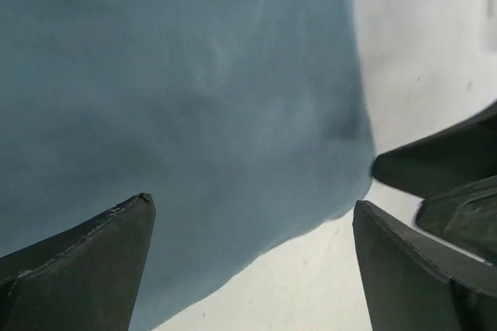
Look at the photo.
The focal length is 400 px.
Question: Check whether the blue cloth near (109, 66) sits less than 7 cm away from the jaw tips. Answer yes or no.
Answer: no

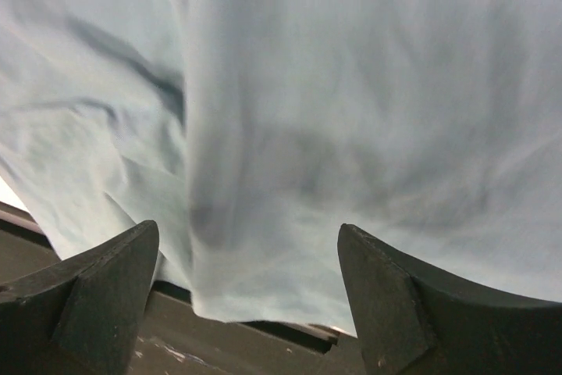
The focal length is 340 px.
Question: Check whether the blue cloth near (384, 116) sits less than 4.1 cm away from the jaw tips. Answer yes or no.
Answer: no

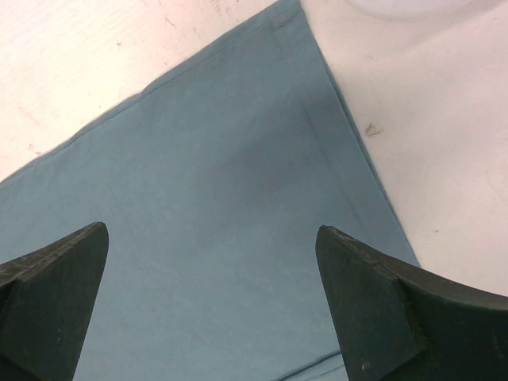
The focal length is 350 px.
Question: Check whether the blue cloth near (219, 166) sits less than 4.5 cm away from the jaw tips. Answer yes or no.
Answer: no

